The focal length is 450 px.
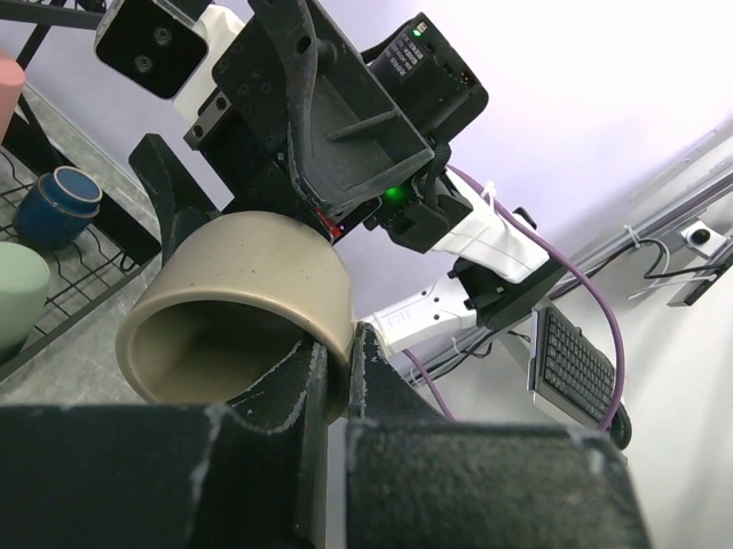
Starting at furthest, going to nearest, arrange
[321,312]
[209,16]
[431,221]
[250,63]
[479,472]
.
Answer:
1. [431,221]
2. [209,16]
3. [250,63]
4. [321,312]
5. [479,472]

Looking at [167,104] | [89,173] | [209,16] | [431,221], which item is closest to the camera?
[209,16]

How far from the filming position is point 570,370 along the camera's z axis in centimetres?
74.8

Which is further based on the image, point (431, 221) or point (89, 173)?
point (89, 173)

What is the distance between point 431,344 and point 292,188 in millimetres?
712

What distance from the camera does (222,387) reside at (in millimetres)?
150

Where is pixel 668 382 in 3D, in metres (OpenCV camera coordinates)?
(0.668, 0.231, 0.976)

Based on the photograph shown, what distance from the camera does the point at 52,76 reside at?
72.6 cm

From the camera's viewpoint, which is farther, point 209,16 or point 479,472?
point 209,16

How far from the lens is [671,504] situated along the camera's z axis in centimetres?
113.1

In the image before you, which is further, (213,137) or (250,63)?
(213,137)

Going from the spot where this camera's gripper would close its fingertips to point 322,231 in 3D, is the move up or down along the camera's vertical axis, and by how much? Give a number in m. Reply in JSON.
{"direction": "up", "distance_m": 0.039}

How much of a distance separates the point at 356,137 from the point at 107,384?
0.457 meters

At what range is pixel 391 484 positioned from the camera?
0.031 m

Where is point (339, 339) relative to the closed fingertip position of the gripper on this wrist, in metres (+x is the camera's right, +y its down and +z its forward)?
(-0.001, -0.001, -0.027)

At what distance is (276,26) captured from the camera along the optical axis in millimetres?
175

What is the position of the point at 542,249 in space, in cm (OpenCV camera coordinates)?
(19.1, -3.0, 48.2)

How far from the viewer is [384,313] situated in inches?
21.73

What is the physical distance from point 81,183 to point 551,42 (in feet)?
2.219

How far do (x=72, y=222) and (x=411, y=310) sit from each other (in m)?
0.395

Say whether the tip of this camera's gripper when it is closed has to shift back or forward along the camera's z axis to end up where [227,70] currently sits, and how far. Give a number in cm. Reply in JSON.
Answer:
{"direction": "forward", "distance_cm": 5.8}

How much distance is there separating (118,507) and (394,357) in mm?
880

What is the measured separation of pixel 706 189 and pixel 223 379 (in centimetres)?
80.9

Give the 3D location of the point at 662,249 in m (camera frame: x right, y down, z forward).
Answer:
(0.483, -0.045, 0.721)

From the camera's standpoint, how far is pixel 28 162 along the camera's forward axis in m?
0.554

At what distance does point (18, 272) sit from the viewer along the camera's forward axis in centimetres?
34.5

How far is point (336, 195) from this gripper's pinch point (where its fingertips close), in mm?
45
